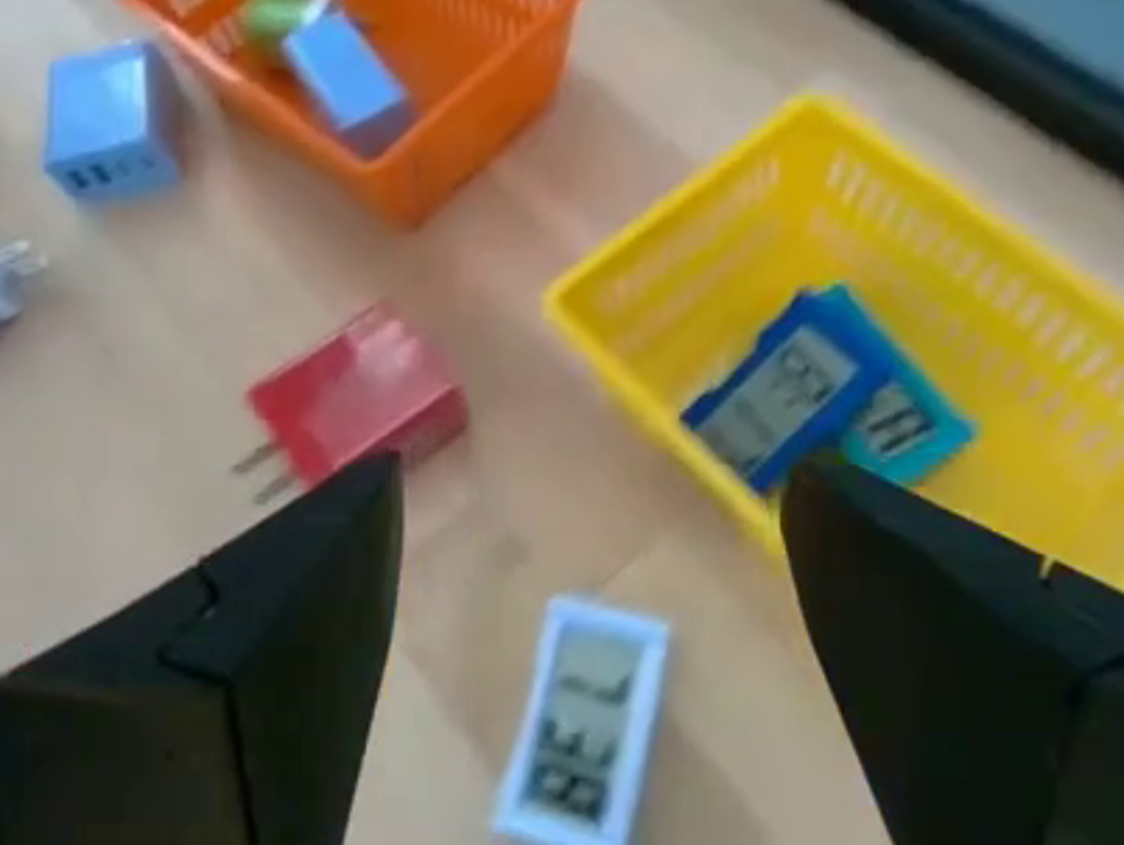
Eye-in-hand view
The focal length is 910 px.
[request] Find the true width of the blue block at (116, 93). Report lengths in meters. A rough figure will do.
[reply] 0.05 meters.
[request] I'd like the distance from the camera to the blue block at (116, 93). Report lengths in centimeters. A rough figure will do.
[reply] 36 centimeters.
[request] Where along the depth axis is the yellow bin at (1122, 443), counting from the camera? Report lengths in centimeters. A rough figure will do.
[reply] 25 centimeters.
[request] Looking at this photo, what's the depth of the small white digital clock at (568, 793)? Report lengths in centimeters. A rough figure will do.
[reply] 23 centimeters.
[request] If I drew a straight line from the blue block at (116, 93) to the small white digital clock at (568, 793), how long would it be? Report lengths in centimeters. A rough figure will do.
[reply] 30 centimeters.
